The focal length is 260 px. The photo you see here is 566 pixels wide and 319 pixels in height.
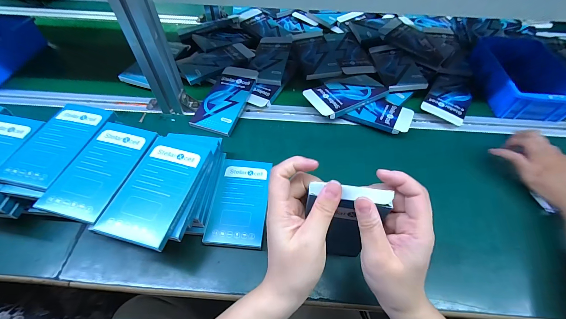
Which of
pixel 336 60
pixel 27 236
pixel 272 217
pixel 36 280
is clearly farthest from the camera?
pixel 336 60

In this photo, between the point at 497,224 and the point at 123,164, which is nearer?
the point at 123,164

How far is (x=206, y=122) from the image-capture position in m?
0.46

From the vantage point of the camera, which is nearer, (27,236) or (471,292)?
(471,292)

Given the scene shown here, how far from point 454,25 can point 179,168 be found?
0.73m

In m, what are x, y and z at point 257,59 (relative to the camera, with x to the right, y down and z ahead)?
(-0.055, -0.215, 0.553)

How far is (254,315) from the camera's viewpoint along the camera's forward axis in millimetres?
228

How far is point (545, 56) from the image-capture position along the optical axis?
1.761 ft

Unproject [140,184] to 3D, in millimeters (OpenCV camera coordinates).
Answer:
(-171, 30, 307)

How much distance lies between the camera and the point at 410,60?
0.54m

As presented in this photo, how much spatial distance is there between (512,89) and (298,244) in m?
0.51

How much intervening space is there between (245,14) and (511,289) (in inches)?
28.82

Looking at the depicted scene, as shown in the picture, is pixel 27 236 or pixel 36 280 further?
pixel 27 236

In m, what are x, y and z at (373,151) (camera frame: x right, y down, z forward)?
(0.158, -0.014, 0.445)

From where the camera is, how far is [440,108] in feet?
1.58

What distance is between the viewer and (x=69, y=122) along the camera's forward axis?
0.36 m

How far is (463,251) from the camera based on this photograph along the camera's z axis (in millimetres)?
345

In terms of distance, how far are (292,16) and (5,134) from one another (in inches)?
24.89

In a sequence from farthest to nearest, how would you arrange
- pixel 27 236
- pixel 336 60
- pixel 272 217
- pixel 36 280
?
1. pixel 336 60
2. pixel 27 236
3. pixel 36 280
4. pixel 272 217

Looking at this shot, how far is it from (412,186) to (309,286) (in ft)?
0.42

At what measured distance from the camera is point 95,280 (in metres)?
0.32

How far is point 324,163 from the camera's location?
17.14 inches

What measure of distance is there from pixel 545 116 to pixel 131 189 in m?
0.71
